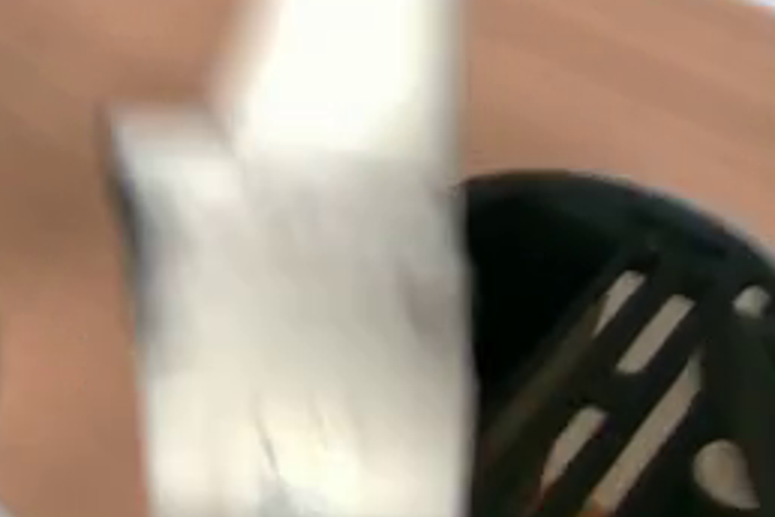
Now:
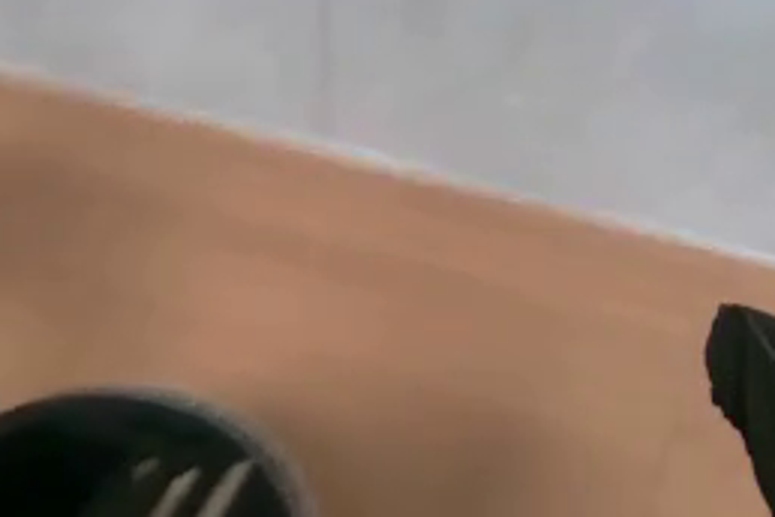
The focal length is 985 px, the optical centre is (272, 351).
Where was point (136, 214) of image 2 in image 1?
[495, 20]
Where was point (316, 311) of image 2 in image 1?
[691, 160]
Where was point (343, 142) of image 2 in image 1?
out of view
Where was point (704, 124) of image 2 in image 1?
out of view
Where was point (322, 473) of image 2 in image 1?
hidden
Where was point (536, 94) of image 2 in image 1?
out of view
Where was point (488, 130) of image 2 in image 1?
out of view
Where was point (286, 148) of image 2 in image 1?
out of view
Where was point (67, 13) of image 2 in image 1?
out of view
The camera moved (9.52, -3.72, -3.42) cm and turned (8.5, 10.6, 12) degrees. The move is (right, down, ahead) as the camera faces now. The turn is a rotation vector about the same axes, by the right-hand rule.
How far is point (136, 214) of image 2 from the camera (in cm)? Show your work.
Match in image 1: (495, 20)
Lens distortion: small
Without the rotation = (495, 20) rotated by (-8.5, -10.6, -12) degrees = (251, 162)
Shift in x = 251 - 136 = 115 px
Pixels from centre = 251 - 272 = -21 px
Depth = (focal length · move right - pixels from centre · move ahead) / shift = (985 · 9.52 - (-21) · (-3.42)) / 115 = (9377.2 - 71.82) / 115 = 9305.38 / 115 = 80.9 cm
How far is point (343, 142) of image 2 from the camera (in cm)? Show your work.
Match in image 1: out of view, so can't triangulate
Depth ≈ 79.8 cm
